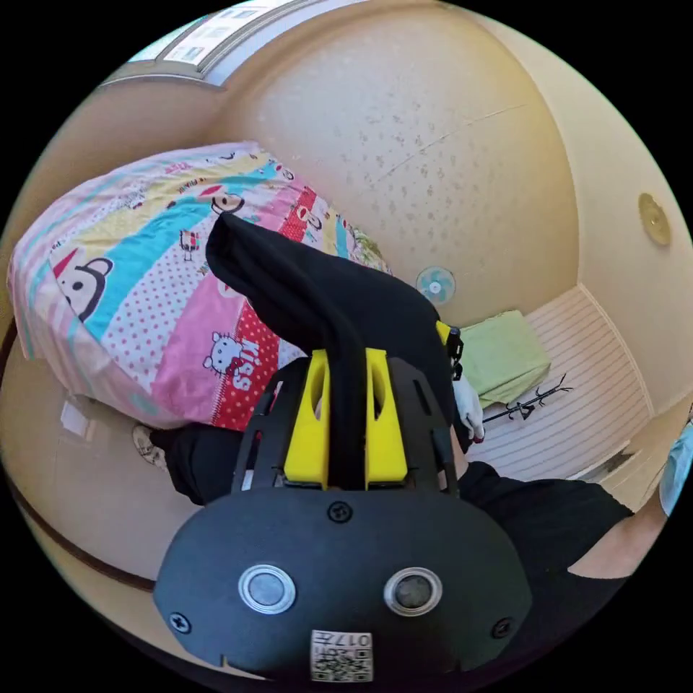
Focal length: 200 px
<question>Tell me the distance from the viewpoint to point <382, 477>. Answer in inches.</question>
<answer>Approx. 2.4 in</answer>
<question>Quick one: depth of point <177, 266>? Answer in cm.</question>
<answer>Approx. 36.3 cm</answer>
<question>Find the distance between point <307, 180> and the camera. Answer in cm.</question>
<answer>Approx. 133.8 cm</answer>
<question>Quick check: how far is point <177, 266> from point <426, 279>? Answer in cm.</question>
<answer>Approx. 203.3 cm</answer>
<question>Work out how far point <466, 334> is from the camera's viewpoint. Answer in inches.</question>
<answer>Approx. 105.3 in</answer>
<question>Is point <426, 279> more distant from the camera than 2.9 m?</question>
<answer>Nope</answer>
